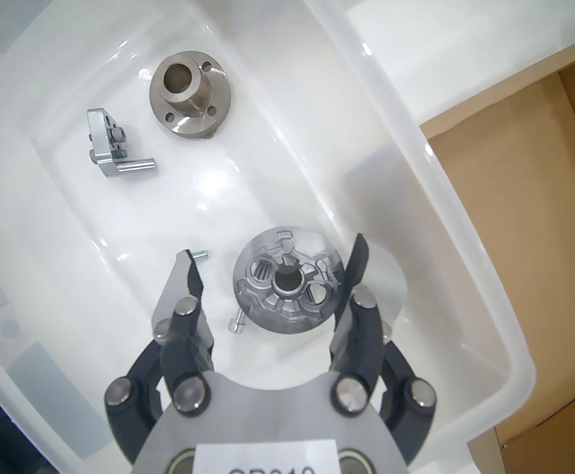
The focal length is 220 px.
Estimate how far from the lens the round grey cast disc near <287, 287> is.
[A] 629 mm
[B] 106 mm
[C] 192 mm
[D] 348 mm
B

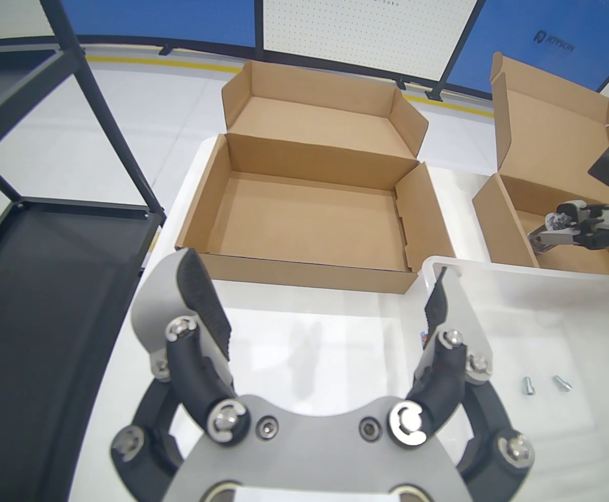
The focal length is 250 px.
Estimate how far from the lens the tray near <522, 273> is.
[A] 526 mm
[B] 269 mm
B

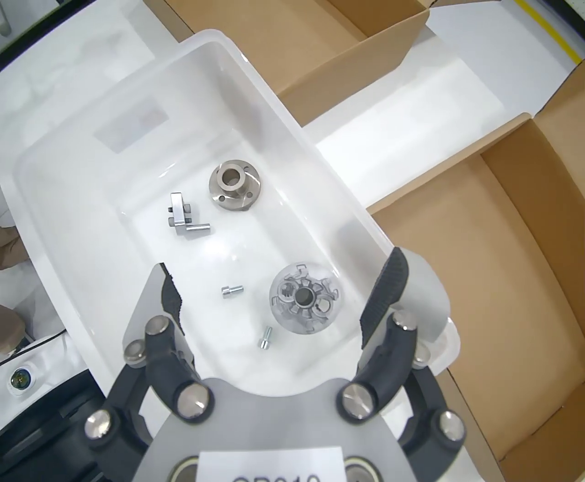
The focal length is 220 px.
Estimate how far from the lens pixel <166, 120> is.
[A] 1060 mm
[B] 212 mm
[C] 619 mm
[D] 362 mm
B

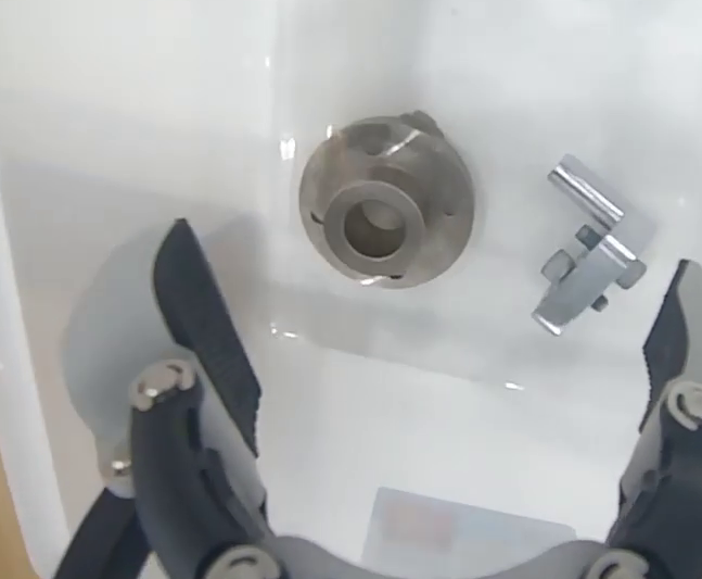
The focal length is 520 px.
Estimate how far from the lens the small shiny bracket near <590, 259> is.
[A] 612 mm
[B] 292 mm
[C] 139 mm
C

